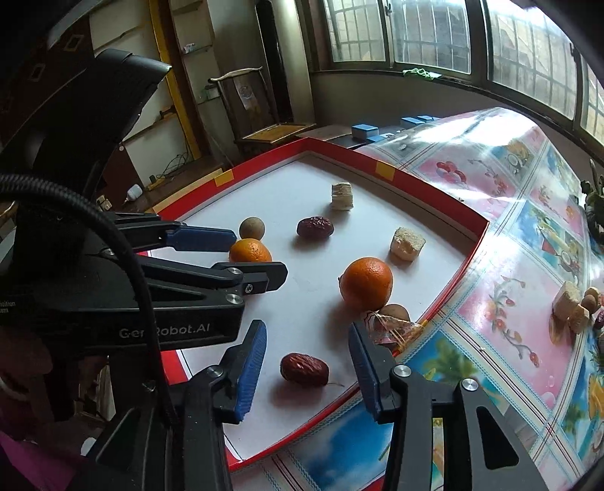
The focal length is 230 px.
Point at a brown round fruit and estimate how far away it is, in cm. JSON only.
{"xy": [252, 227], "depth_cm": 19.0}
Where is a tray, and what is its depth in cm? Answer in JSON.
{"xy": [284, 186], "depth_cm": 26.5}
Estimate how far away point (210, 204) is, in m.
0.267
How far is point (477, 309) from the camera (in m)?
0.142
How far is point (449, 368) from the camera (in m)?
0.120
